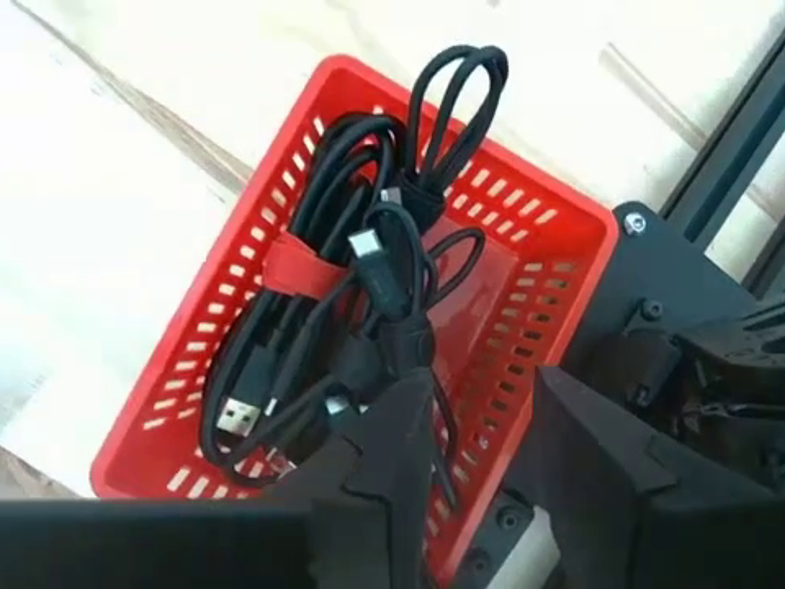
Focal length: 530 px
### Relative to the gripper, which way, left or right in the camera view, is the metal connector at x=239, y=416's sideways misalignment?
Left.

### Holding the red strap at x=298, y=272 still, which way must the gripper be shifted, left or right as the camera sees it, to end up at the red strap at x=298, y=272?
Left.

